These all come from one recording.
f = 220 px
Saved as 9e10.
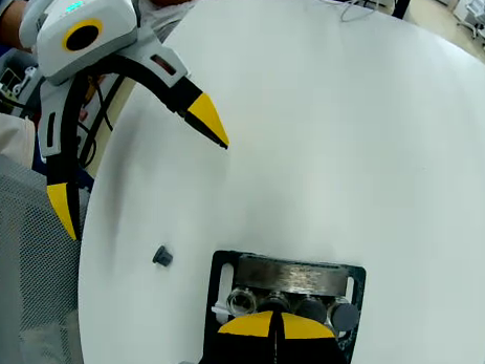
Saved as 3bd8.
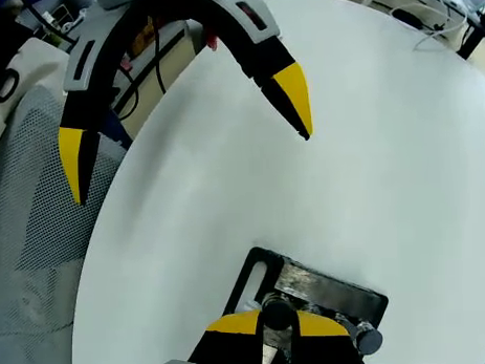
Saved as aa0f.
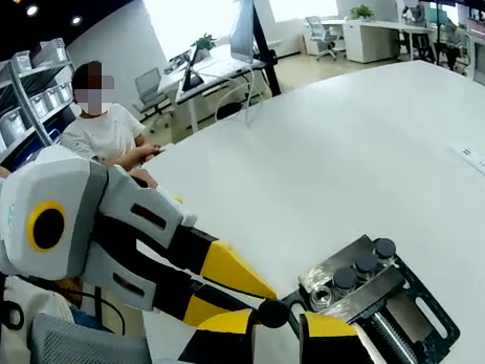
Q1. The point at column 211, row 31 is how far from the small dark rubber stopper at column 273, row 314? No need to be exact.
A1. 4356 millimeters

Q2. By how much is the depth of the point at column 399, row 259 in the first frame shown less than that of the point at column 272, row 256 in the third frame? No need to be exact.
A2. 91 millimeters

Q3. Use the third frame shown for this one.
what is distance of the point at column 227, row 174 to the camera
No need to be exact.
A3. 413 millimeters

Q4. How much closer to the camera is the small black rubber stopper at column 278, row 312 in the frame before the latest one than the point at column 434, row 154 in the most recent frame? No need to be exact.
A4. 167 millimeters

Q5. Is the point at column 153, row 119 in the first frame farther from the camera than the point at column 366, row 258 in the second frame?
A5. yes

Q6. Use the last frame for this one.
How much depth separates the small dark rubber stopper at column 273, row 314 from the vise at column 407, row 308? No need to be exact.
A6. 22 millimeters

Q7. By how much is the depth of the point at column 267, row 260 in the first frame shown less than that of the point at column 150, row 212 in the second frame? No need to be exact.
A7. 69 millimeters

